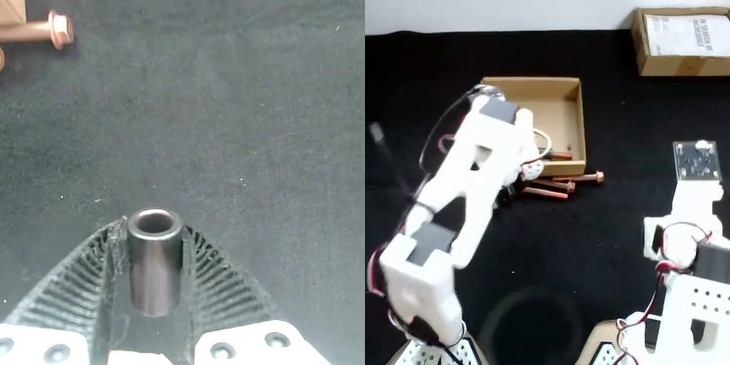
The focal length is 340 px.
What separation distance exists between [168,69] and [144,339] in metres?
0.175

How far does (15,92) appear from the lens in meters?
0.215

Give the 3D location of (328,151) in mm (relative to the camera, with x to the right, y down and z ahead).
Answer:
(98, -21, 239)

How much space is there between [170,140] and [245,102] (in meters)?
0.056

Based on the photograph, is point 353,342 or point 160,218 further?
point 353,342

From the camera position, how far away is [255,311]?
0.091 m

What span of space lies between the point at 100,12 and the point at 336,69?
0.163 meters

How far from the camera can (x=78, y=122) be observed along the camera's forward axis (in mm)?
219

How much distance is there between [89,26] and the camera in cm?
22.1

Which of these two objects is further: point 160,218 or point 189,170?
point 189,170

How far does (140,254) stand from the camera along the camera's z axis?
11.9 centimetres

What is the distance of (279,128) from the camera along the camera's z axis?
0.235 meters

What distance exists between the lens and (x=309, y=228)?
236mm

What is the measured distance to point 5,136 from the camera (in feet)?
0.700

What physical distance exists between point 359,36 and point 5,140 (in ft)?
0.807

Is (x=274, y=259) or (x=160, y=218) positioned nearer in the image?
(x=160, y=218)

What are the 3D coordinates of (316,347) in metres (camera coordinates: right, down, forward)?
(0.088, 0.108, 0.235)

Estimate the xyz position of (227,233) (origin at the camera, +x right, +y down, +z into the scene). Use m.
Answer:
(0.030, 0.033, 0.229)

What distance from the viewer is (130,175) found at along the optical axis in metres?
0.222

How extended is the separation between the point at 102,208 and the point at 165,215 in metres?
0.103
